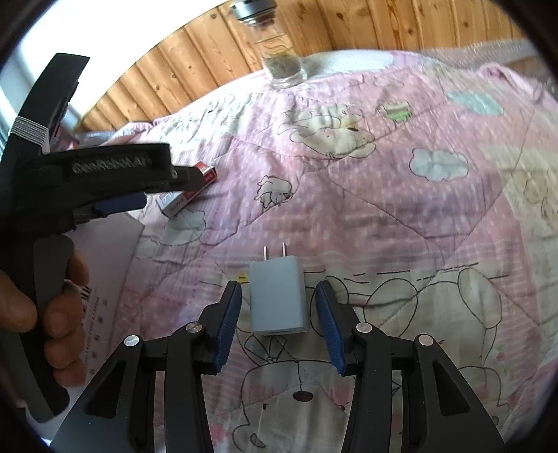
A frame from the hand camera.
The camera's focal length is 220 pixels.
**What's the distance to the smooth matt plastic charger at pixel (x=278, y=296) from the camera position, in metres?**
0.110 metres, roughly.

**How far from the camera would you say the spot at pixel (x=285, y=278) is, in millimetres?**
Close to 114 millimetres.

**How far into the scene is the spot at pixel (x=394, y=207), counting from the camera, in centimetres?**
I'd say 13.1 centimetres.

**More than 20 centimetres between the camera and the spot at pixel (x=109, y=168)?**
no

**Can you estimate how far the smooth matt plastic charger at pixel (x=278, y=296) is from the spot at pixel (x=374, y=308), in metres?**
roughly 0.053 metres

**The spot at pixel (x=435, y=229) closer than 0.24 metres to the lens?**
yes

